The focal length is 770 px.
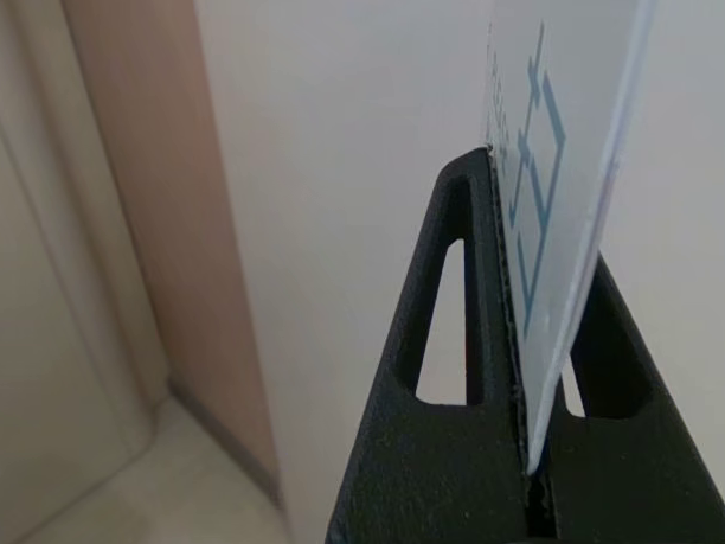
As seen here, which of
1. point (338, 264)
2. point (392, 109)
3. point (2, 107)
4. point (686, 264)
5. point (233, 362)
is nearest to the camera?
point (686, 264)

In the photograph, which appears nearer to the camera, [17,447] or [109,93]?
[109,93]

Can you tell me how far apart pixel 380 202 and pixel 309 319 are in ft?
0.600

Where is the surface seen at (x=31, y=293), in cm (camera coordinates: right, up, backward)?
(-37.1, -2.2, -89.8)

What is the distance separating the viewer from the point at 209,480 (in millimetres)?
1100

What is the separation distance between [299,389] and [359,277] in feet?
0.709

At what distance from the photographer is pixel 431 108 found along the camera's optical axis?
387mm

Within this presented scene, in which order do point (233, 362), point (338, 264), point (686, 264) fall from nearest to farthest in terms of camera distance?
point (686, 264), point (338, 264), point (233, 362)

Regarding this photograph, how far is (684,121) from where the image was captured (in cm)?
28.2

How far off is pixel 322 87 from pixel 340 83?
0.062 ft

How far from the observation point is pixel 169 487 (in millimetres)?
1105

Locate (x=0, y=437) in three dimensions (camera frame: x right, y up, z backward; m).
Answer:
(-0.430, -0.196, -0.964)

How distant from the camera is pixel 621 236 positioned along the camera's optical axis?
0.334 metres

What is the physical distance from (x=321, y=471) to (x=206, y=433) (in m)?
0.407

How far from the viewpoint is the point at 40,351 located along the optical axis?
0.946 meters

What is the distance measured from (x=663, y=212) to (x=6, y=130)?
0.684 metres

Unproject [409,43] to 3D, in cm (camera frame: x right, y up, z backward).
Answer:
(2.4, 11.5, -37.5)

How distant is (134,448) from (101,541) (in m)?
0.130

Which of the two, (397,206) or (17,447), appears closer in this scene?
(397,206)

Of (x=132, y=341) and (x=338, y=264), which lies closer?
(x=338, y=264)

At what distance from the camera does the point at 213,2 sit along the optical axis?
493 millimetres

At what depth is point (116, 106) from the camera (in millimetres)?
821

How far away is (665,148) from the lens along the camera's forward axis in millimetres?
295
